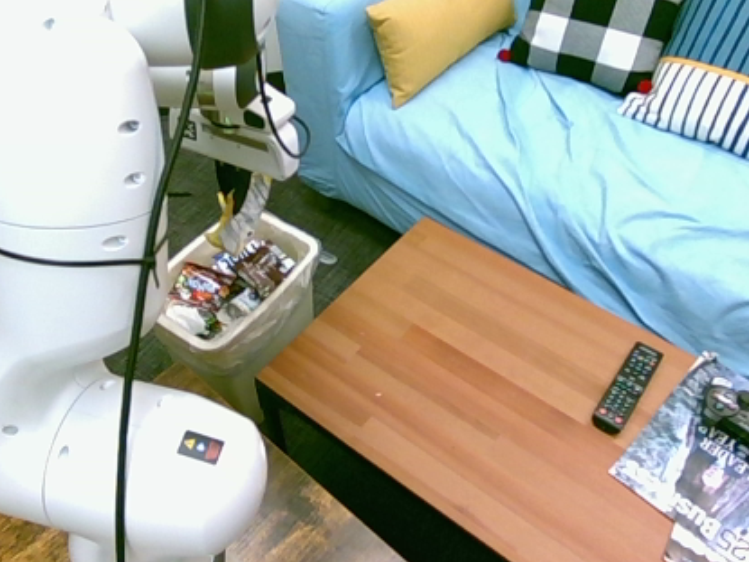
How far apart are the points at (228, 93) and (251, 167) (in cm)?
18.9
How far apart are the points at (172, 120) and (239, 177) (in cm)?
12.5
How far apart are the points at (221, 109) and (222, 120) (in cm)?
9.7
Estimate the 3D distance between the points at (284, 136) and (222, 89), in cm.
15.4
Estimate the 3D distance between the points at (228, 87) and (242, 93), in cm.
1.8
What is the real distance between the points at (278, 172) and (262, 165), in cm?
2.7
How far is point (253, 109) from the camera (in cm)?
93.3
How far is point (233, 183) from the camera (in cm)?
104.6
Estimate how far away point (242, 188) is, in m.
1.060
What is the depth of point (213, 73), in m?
0.811
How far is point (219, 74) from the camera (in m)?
0.812
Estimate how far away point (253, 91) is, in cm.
84.2
